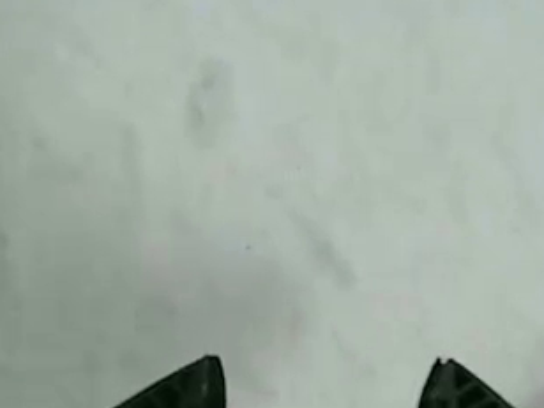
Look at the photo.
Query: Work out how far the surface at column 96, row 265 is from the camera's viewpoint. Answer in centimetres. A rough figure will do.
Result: 18 cm
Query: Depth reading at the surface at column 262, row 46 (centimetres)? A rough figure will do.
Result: 18 cm
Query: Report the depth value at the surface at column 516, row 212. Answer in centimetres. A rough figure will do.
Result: 18 cm
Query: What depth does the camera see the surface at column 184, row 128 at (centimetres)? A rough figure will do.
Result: 18 cm
